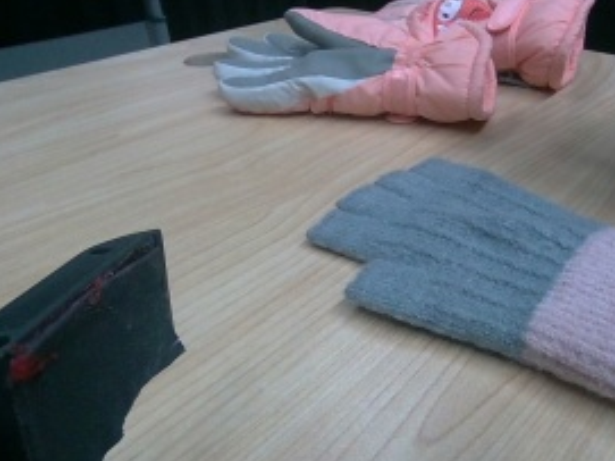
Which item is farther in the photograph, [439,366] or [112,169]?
[112,169]

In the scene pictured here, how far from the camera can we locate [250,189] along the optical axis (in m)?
0.270

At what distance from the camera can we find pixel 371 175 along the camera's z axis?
10.66 inches

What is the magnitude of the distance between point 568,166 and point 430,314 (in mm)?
157

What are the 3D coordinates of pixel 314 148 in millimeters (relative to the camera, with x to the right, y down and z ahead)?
(5, -50, 305)

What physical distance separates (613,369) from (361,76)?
0.240m

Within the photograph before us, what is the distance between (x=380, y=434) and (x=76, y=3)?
5.627 feet

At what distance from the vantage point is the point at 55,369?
0.220 feet

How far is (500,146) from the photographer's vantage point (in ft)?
0.954

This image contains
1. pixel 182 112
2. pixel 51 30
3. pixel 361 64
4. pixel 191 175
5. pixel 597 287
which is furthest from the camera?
pixel 51 30

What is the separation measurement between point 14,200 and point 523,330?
26.0 cm

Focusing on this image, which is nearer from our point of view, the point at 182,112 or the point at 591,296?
the point at 591,296

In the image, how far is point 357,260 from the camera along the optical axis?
0.691 feet

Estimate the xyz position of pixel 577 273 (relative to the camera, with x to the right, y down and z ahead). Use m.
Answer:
(0.097, 0.016, 0.167)

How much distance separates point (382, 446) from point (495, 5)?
360mm

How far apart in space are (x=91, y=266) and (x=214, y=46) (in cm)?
48.7

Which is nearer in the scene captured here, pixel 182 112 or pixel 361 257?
pixel 361 257

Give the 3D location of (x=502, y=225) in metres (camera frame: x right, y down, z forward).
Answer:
(0.084, -0.002, 0.204)

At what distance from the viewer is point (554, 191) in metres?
0.243

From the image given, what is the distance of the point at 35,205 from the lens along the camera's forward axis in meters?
0.271

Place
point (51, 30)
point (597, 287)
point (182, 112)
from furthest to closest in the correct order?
point (51, 30) → point (182, 112) → point (597, 287)

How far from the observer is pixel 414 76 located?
0.993 ft

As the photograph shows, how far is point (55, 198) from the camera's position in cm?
27.6
